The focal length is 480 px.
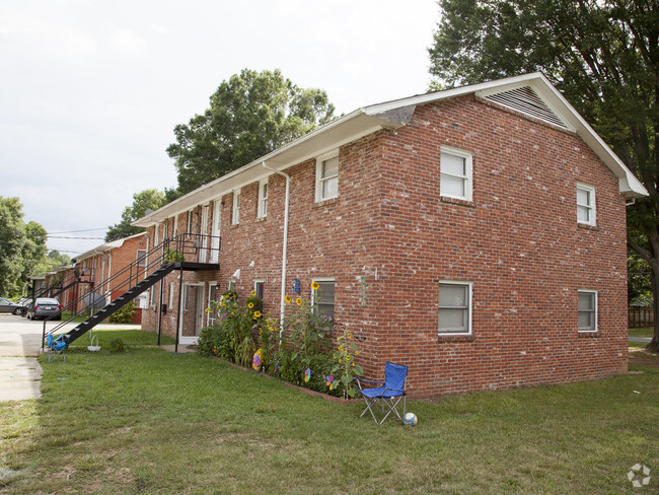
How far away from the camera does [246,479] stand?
191 inches

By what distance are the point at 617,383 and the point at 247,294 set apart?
9449 millimetres

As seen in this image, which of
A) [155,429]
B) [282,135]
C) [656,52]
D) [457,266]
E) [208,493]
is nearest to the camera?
[208,493]

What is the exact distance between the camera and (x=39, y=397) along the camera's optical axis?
810 cm

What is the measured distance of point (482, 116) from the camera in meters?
10.4

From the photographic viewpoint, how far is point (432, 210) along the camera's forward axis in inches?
369

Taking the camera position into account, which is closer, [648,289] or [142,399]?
[142,399]

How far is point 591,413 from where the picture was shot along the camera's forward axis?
8.02 m

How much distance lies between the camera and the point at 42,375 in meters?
10.0

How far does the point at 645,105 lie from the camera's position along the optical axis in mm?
16031

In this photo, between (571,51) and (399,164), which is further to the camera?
(571,51)

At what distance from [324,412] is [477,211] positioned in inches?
205

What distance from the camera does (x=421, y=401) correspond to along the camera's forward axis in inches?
333

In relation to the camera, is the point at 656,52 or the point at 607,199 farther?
the point at 656,52

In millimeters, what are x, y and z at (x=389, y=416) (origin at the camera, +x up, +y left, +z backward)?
(-2611, -933, -7438)

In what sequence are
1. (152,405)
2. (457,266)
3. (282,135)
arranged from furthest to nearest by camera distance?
(282,135) → (457,266) → (152,405)

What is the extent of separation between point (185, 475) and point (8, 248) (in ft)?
176

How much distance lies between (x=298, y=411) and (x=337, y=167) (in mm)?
5240

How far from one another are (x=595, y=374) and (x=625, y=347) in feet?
5.33

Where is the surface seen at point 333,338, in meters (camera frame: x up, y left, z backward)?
(-1.80, -0.07, -9.54)

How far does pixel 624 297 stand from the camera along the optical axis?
42.2 ft

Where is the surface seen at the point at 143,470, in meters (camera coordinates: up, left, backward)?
(-2.31, 1.93, -4.99)

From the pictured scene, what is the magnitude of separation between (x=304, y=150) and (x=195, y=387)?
5551 millimetres
